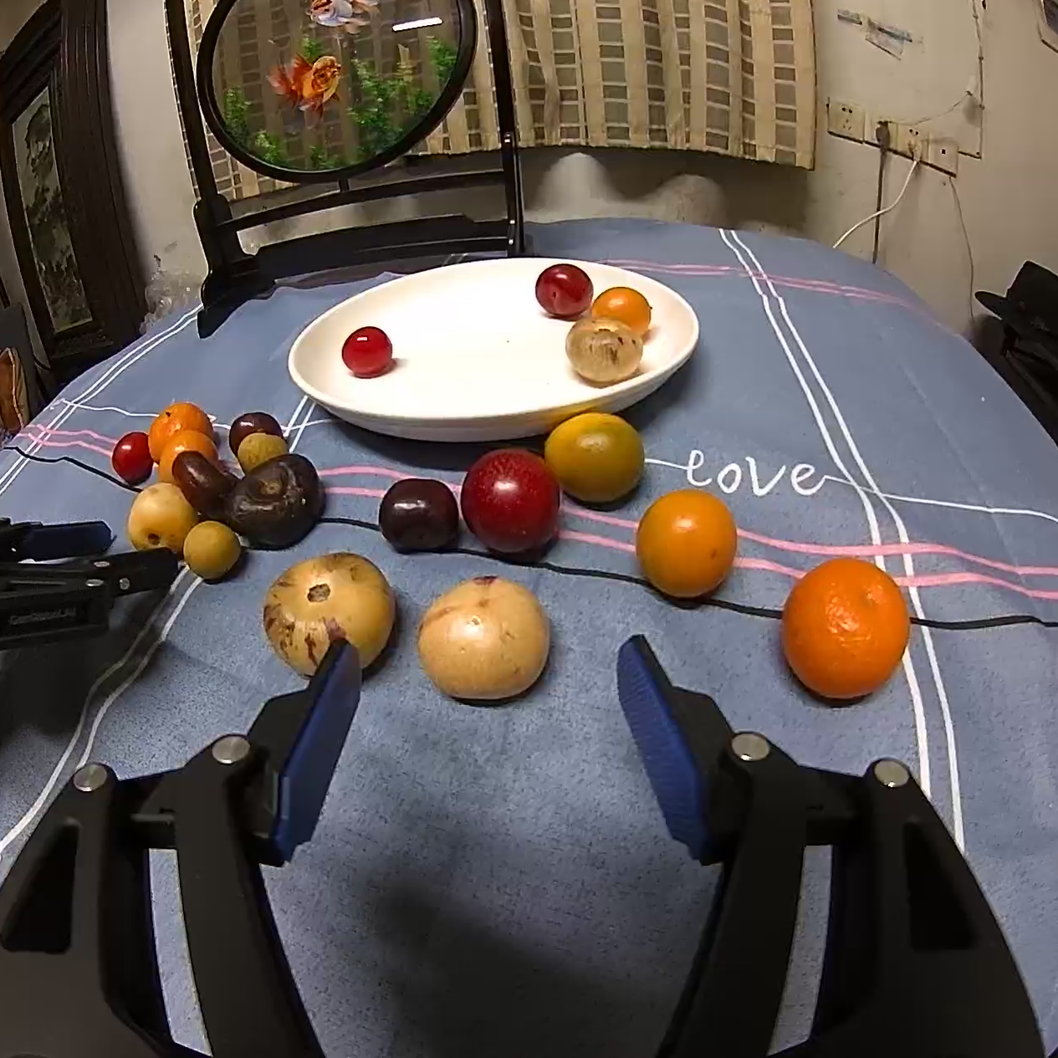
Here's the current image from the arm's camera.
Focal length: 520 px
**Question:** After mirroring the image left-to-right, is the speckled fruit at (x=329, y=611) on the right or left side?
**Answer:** right

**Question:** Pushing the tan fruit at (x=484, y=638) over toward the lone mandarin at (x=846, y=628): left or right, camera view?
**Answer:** right

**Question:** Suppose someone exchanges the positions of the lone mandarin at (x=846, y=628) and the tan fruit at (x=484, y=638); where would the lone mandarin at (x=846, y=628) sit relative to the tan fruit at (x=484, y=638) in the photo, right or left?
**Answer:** left

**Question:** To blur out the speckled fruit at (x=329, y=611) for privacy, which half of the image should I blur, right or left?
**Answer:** left

